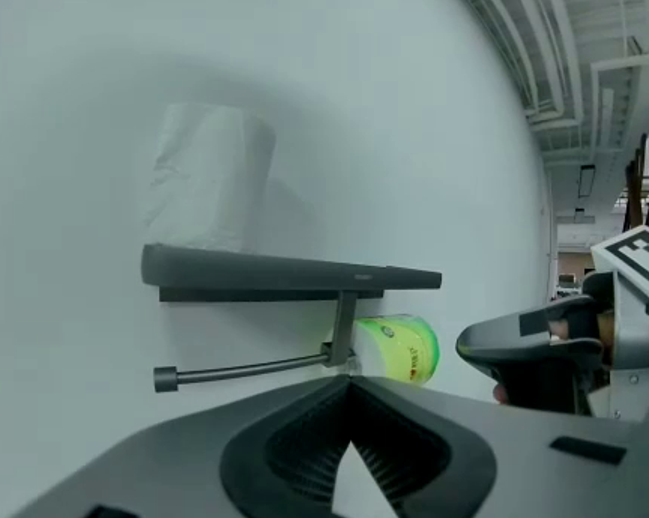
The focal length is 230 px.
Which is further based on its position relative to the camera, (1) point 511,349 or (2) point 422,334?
(2) point 422,334

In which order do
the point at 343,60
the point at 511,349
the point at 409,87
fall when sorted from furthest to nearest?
the point at 409,87 > the point at 343,60 > the point at 511,349

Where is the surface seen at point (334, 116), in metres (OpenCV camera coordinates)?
(0.009, -0.182, 0.264)

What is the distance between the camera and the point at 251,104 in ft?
0.683

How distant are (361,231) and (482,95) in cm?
82.3

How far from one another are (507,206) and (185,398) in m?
1.074

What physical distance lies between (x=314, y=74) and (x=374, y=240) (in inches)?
9.27

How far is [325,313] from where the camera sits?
0.893ft

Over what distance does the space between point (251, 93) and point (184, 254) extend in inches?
7.75

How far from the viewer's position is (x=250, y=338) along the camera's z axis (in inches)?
8.76

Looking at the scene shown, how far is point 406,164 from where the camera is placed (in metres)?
0.345

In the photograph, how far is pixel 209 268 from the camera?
0.378ft

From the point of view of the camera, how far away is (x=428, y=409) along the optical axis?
66 mm

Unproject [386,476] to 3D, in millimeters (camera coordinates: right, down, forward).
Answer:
(25, 95, 72)

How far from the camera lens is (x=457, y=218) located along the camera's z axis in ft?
1.490

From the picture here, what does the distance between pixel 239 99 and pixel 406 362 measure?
30.6 cm

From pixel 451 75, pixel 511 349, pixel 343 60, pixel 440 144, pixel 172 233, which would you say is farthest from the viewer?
pixel 451 75

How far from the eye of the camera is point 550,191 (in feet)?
7.152

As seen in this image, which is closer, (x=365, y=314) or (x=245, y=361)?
(x=245, y=361)

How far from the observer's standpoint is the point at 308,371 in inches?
10.23

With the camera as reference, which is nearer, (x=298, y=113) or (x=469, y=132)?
(x=298, y=113)

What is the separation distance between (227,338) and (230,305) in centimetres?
3.4

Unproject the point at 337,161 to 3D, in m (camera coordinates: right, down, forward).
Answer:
(0.014, -0.122, 0.272)
